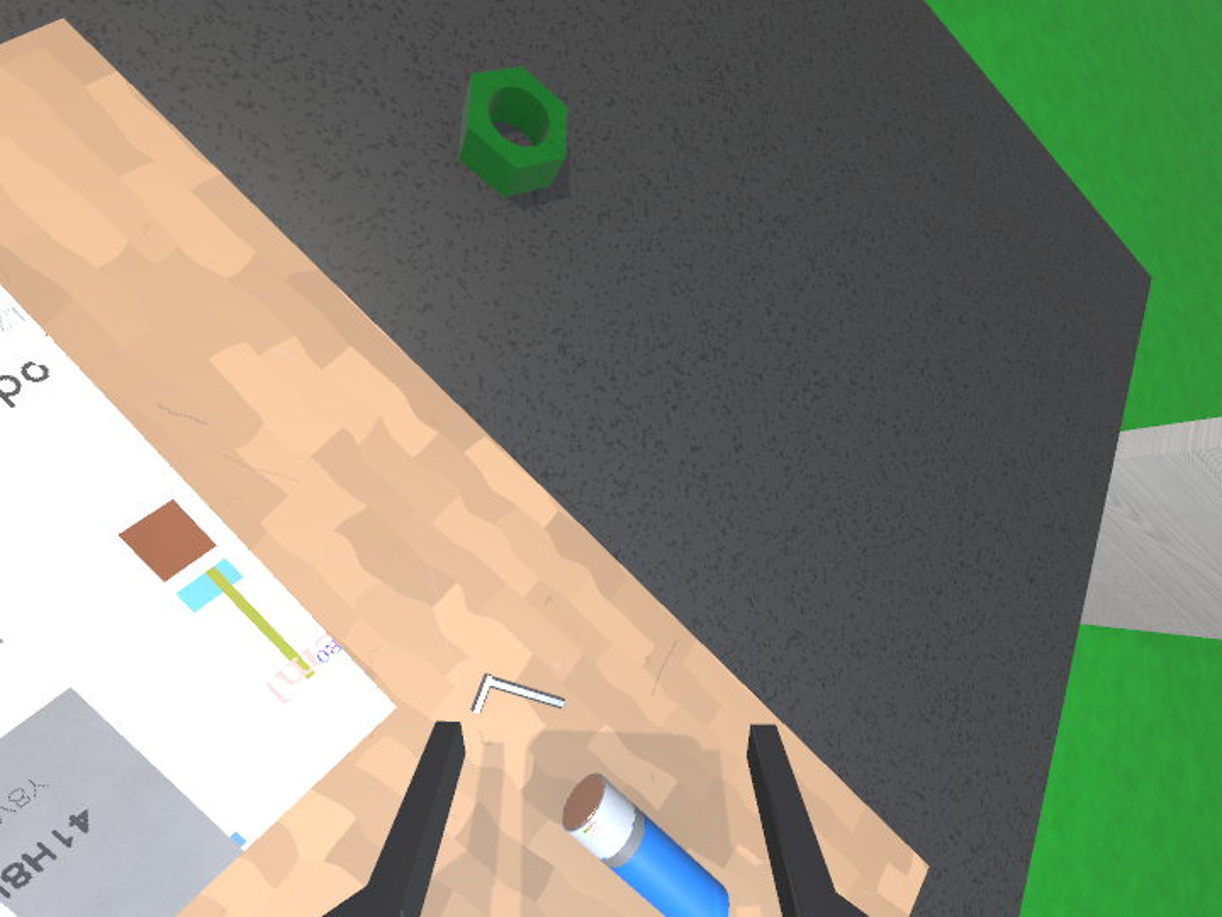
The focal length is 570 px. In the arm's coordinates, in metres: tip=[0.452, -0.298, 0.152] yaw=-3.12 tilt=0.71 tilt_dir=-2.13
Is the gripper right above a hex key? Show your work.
Hex key: at (513, 690)
Going straight down, the gripper lands at: (517, 670)
Gap right in the image ≈ -0.002 m
Gap up in the image ≈ -0.006 m
Image right, in the arm's axes = (cos(yaw), sin(yaw)) = (cos(-3.12), sin(-3.12)) = (-1.000, -0.022)
Image up, in the arm's axes = (-sin(yaw), cos(yaw)) = (0.022, -1.000)
Move = gap right × image right + gap up × image up = -0.002 × (-1.000, -0.022) + (-0.006) × (0.022, -1.000) = (0.002, 0.006) m
Goal = tip + move = (0.452, -0.298) + (0.002, 0.006) = (0.454, -0.292) m
Length of the move = √(0.002² + 0.006²) = 0.006 m
Lined up (within 0.02 m)? 0.006 < 0.02, so yes
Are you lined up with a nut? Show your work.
Nut: at (523, 112)
Going straight down, the gripper lands at: (517, 670)
Gap right in the image ≈ -0.005 m
Gap up in the image ≈ 0.221 m
Image right, in the arm's axes = (cos(yaw), sin(yaw)) = (cos(-3.12), sin(-3.12)) = (-1.000, -0.022)
Image up, in the arm's axes = (-sin(yaw), cos(yaw)) = (0.022, -1.000)
Move = gap right × image right + gap up × image up = -0.005 × (-1.000, -0.022) + 0.221 × (0.022, -1.000) = (0.010, -0.221) m
Goal = tip + move = (0.452, -0.298) + (0.010, -0.221) = (0.462, -0.519) m
Length of the move = √(0.010² + (-0.221)²) = 0.221 m
Lined up (within 0.02 m)? 0.221 ≥ 0.02, so no
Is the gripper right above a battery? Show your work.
Battery: at (640, 851)
Going straight down, the gripper lands at: (517, 670)
Gap right in the image ≈ 0.040 m
Gap up in the image ≈ -0.060 m
Image right, in the arm's axes = (cos(yaw), sin(yaw)) = (cos(-3.12), sin(-3.12)) = (-1.000, -0.022)
Image up, in the arm's axes = (-sin(yaw), cos(yaw)) = (0.022, -1.000)
Move = gap right × image right + gap up × image up = 0.040 × (-1.000, -0.022) + (-0.060) × (0.022, -1.000) = (-0.041, 0.059) m
Goal = tip + move = (0.452, -0.298) + (-0.041, 0.059) = (0.411, -0.239) m
Length of the move = √((-0.041)² + 0.059²) = 0.072 m
Lined up (within 0.02 m)? 0.072 ≥ 0.02, so no
